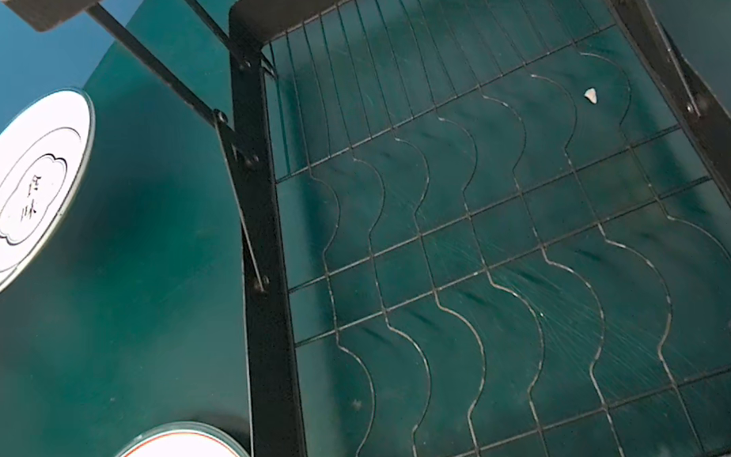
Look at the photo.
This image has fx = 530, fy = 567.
### How far does pixel (232, 378) lie from the point of view of this shot? Report lengths in meters. No need to be exact.
Roughly 0.40 m.

### How far does pixel (657, 332) lie from the point of view of this shot? Report lengths in meters. No need to be exact.
Roughly 0.29 m.

### How far does pixel (328, 38) lie from the point of view of this shot? Report lengths in meters. No need to be exact.
Roughly 0.49 m.

### How far does pixel (431, 348) lie from the point of view of this shot? Report lengths in meters. No need to be exact.
Roughly 0.34 m.

### How far does pixel (630, 413) lie from the point of view of this shot? Report lengths in meters. No need to be exact.
Roughly 0.28 m.

### How far does pixel (73, 181) lie from the point of view of this shot? Report lengths in meters. No need to be exact.
Roughly 0.42 m.

